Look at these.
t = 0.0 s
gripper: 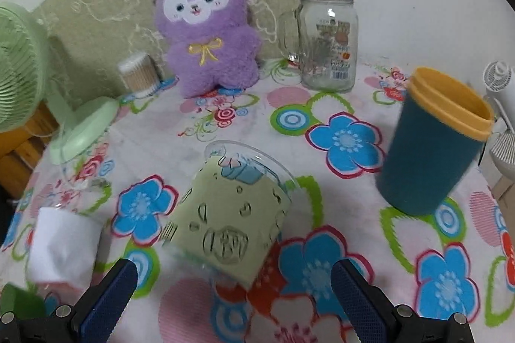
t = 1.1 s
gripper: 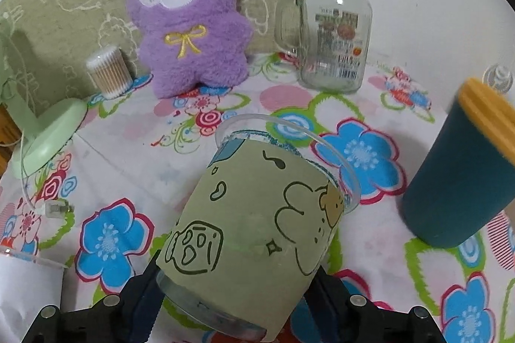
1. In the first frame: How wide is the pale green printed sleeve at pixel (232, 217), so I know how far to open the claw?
0.059 m.
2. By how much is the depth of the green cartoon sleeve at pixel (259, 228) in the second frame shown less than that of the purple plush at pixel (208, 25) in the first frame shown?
0.167 m.
